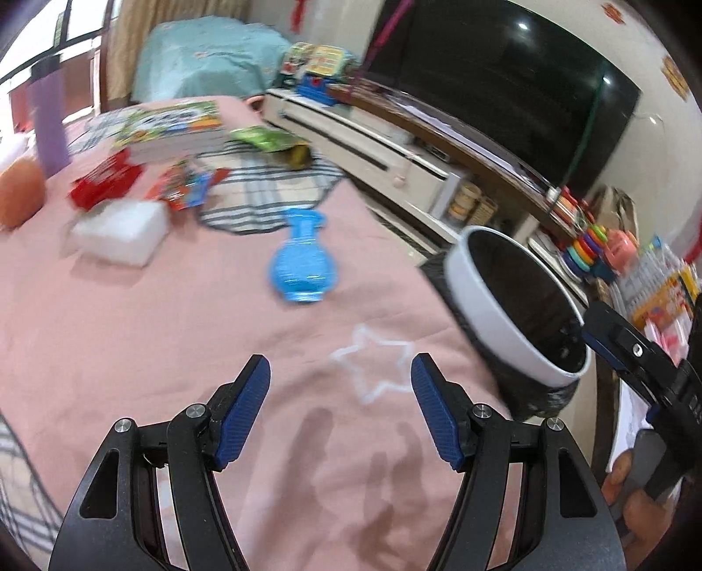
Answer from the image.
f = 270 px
Prompt: is the spot at (327, 94) closer than 0.5 m to the camera
True or false?
Response: False.

Prompt: need distance the spot at (524, 393) to the spot at (327, 94)
(in m) A rough figure will do. Number only.
Response: 1.36

Prompt: What's the z-distance of the spot at (536, 413) from the camera (m)? A rough figure will do. Number only.
Response: 0.17

Prompt: Depth reading at the spot at (437, 352) (m)? A rough figure will do. Number only.
Response: 0.18

